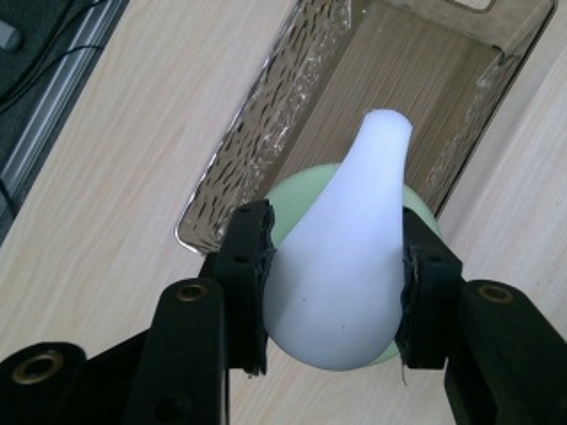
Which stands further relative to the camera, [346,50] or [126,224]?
[126,224]

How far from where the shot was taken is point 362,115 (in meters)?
0.329

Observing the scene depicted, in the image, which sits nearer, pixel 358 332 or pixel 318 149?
pixel 358 332

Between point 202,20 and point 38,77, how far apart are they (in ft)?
3.225

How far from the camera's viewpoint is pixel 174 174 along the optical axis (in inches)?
14.16

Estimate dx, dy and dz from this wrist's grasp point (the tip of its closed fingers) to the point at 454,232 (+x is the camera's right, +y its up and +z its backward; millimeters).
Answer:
(129, -10, -200)

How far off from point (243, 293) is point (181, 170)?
29.9 centimetres

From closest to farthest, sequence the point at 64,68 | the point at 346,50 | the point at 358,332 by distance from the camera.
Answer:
the point at 358,332 < the point at 346,50 < the point at 64,68

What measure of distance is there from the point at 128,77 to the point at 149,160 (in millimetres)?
86

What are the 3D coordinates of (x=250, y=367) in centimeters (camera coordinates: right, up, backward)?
(-0.7, -3.4, -8.5)

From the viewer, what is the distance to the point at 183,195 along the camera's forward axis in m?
0.357

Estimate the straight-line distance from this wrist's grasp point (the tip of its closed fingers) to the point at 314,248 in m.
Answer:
0.021

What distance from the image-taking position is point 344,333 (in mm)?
85

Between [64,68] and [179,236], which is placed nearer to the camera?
[179,236]

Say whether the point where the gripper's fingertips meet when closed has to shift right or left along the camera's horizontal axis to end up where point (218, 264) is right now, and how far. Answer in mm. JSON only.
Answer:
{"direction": "left", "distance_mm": 24}

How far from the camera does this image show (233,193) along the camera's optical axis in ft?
1.111

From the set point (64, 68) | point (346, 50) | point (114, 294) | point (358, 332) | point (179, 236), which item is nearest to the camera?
point (358, 332)

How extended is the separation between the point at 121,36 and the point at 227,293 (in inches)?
15.07

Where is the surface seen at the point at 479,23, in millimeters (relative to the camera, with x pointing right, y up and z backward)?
(152, 147, -295)

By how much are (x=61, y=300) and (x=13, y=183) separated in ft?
3.038

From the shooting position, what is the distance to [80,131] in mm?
379

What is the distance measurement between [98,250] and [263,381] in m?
0.199

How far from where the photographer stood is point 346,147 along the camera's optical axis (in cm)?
33.0

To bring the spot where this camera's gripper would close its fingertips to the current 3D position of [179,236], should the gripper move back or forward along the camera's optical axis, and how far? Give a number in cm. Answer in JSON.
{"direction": "forward", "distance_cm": 16.1}

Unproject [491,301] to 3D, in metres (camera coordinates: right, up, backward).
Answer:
(0.038, -0.016, -0.069)

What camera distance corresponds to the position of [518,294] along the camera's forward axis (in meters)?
0.071

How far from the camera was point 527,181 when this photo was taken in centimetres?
30.4
